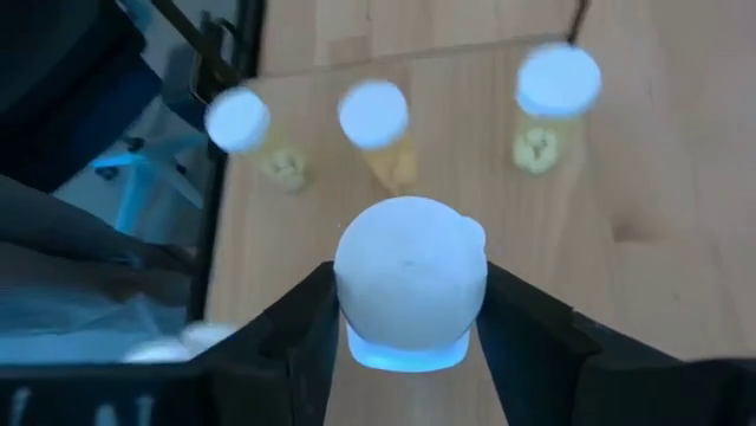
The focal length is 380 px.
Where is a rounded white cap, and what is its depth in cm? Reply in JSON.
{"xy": [410, 284], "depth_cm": 9.1}
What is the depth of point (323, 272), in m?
0.093
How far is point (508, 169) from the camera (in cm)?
18.7
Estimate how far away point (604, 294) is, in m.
0.159
